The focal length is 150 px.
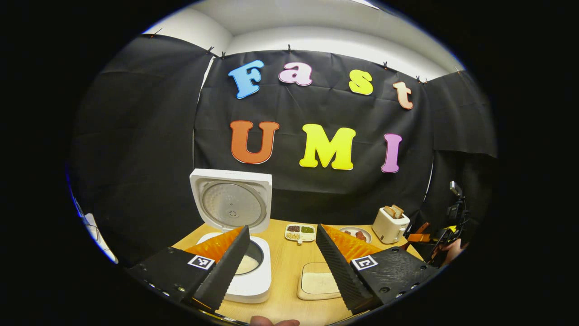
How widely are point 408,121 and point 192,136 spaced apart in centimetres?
144.0

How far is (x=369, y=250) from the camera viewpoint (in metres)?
0.080

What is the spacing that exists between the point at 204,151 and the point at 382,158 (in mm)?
1140

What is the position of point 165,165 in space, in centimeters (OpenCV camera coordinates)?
(-72.5, 0.5, 61.3)

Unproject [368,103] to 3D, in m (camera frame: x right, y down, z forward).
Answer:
(0.502, -0.438, 0.741)

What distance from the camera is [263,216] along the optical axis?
37.8 centimetres

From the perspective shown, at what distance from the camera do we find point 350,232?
1.996ft

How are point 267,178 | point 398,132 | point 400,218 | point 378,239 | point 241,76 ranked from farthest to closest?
point 241,76 → point 398,132 → point 378,239 → point 400,218 → point 267,178

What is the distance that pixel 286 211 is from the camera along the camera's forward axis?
0.857m

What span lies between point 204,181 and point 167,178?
590 millimetres

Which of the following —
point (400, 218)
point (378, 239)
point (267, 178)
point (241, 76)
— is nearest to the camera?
point (267, 178)

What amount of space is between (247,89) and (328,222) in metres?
1.128

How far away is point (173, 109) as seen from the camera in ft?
2.000

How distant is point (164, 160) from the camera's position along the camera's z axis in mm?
609

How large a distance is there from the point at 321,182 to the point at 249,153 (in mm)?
479

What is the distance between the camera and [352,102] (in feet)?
2.491

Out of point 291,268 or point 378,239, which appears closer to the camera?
point 291,268

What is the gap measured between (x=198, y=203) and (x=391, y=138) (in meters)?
1.013

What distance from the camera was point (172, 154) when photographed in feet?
2.168

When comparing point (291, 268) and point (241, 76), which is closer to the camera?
point (291, 268)

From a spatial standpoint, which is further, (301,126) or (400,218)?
(301,126)

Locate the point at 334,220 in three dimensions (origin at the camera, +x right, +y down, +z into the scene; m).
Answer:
(0.288, 0.405, 0.826)

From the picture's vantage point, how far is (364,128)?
76.8 centimetres
